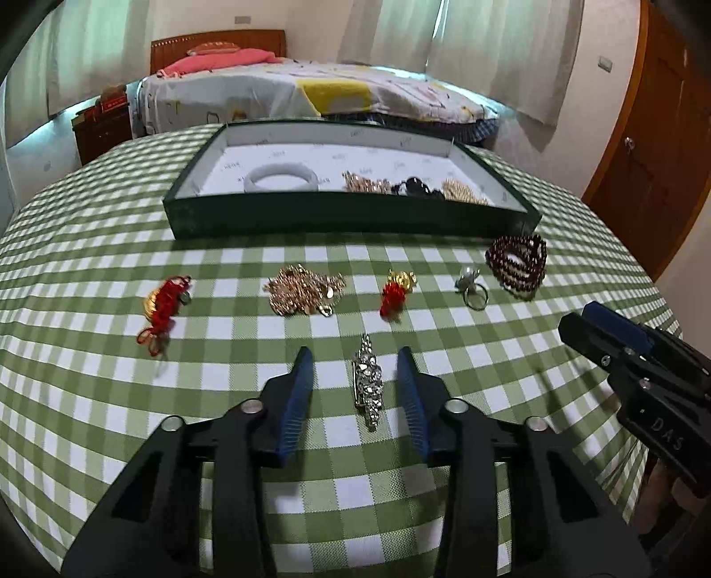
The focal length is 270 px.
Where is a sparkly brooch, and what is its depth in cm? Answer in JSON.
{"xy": [368, 383], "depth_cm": 11.9}
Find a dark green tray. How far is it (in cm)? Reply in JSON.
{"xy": [351, 216], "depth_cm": 18.9}
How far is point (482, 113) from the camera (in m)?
1.150
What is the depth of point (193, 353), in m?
0.119
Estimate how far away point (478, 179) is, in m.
0.309
